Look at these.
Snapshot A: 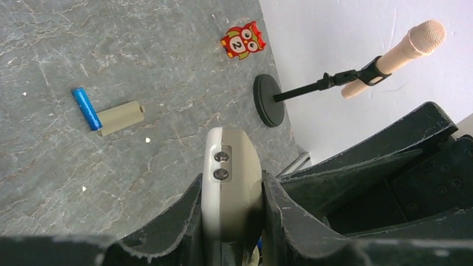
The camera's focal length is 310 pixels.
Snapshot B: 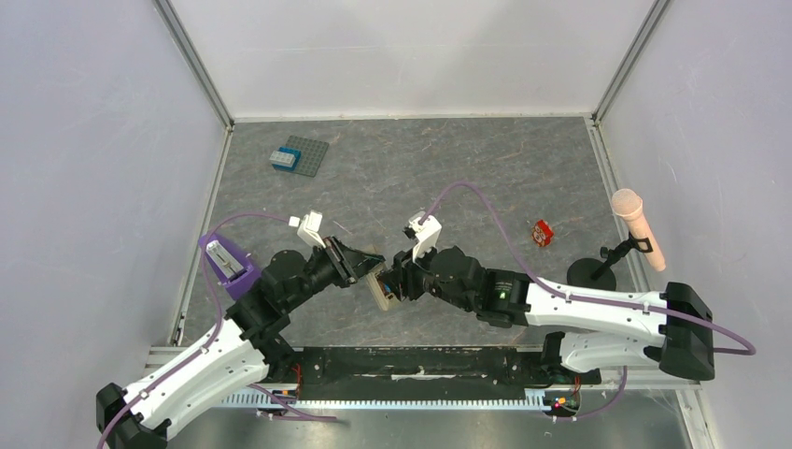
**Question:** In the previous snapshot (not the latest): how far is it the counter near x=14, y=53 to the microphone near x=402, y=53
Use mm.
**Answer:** 516

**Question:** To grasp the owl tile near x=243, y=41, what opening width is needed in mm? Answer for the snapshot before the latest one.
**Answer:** 72

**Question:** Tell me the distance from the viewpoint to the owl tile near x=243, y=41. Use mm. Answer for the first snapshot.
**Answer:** 539

